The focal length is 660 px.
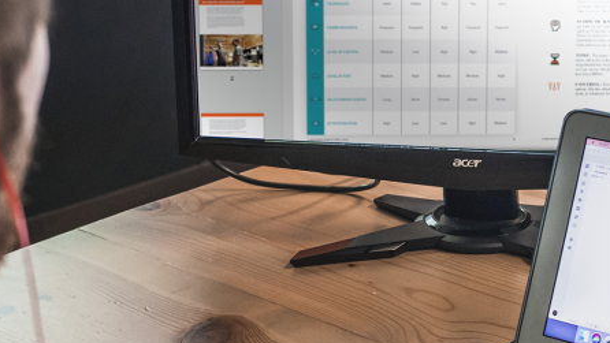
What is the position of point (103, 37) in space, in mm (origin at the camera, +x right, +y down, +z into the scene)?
(-594, -395, 1924)

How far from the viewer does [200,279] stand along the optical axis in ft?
2.54

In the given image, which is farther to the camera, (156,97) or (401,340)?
(156,97)

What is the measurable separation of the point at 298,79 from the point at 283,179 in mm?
339

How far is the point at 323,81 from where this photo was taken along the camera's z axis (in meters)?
0.81

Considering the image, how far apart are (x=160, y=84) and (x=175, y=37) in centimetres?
129

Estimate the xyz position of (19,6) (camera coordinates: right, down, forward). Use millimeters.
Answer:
(-124, -72, 283)

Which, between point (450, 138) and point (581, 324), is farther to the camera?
point (450, 138)

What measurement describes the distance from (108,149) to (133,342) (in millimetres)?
1438

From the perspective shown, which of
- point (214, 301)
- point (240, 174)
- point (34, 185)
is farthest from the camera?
point (34, 185)

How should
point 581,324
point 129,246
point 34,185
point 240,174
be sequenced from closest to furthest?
point 581,324
point 129,246
point 240,174
point 34,185

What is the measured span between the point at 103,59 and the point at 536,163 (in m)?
1.48

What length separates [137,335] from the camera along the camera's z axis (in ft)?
2.14

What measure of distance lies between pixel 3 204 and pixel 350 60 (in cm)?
53

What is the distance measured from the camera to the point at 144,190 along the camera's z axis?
6.82ft

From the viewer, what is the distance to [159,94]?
2112mm

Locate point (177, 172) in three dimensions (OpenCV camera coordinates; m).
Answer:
(-0.42, 0.00, 2.12)

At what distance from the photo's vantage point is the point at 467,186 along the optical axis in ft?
2.62

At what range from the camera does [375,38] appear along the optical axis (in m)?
0.79

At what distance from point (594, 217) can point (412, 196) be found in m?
0.49

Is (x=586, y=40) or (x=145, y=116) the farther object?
(x=145, y=116)

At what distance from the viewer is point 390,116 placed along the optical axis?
31.6 inches

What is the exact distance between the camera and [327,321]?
68 cm
